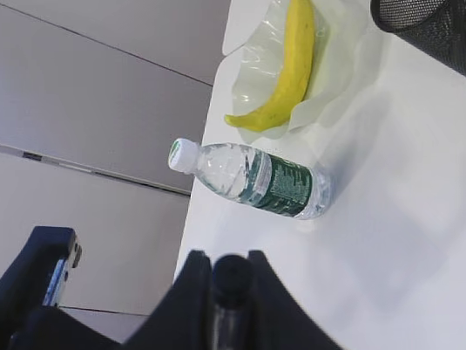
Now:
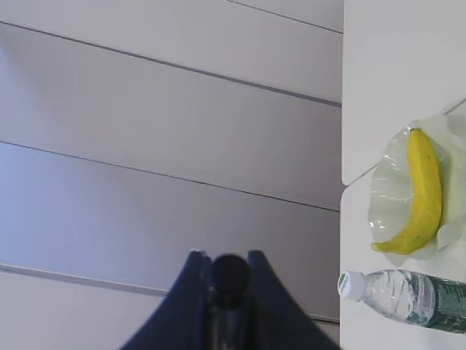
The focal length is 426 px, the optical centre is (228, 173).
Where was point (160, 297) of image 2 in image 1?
[4, 153]
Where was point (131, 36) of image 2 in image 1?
out of view
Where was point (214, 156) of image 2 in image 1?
out of view
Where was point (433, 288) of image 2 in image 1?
[271, 168]
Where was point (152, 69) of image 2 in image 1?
out of view
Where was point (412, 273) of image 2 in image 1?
[256, 151]
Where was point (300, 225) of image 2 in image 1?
[179, 98]
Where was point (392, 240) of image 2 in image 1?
[247, 115]
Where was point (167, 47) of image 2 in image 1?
out of view
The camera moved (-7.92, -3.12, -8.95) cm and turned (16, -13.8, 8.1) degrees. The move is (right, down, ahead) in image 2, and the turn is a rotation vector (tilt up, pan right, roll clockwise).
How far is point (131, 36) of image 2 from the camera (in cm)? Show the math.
Same point in image 1: out of view, so can't triangulate
Estimated depth ≈ 147.6 cm
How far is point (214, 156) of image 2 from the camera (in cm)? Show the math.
Same point in image 1: out of view, so can't triangulate
Estimated depth ≈ 151.1 cm
